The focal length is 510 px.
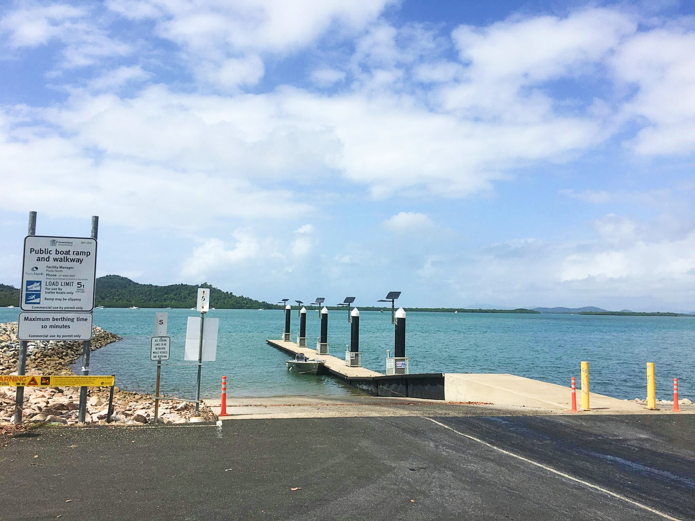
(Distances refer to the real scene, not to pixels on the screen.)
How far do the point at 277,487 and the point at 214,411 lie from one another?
23.2 feet

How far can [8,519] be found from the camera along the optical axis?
5.50 metres

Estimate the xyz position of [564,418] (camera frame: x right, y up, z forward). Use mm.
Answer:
(5219, -3791, 12219)

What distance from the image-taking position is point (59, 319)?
1020cm

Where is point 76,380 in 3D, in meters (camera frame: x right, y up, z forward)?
(-5.41, -2.40, 10.16)

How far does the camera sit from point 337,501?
20.4ft

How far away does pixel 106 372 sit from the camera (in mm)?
32594

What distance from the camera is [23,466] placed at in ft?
24.1

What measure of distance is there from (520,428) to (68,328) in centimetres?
963

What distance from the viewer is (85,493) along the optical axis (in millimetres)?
6379

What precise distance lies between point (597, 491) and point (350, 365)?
80.2 feet

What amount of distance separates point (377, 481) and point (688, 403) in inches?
588

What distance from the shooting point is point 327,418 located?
37.6ft

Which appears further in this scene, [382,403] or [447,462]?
[382,403]

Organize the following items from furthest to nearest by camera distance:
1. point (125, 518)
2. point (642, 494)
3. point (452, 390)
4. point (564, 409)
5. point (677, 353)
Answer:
point (677, 353) > point (452, 390) > point (564, 409) > point (642, 494) > point (125, 518)

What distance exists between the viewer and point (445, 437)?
984 cm

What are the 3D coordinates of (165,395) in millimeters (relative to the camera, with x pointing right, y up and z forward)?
(-8067, -5981, 22469)

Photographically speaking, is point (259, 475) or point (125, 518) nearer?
point (125, 518)

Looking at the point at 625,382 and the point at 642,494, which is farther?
the point at 625,382

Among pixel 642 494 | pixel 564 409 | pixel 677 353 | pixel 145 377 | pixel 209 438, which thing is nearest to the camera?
pixel 642 494

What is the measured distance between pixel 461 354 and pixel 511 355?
517 cm

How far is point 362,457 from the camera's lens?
324 inches

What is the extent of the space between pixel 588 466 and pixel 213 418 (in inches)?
300
